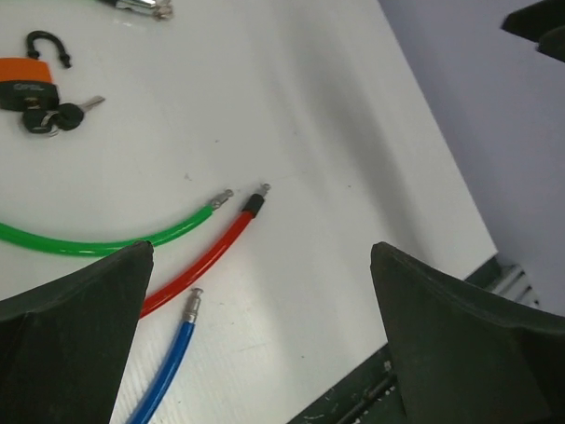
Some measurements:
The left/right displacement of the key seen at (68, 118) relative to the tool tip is 0.17 meters left.
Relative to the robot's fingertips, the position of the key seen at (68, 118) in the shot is higher.
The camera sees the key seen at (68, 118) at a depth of 0.32 meters.
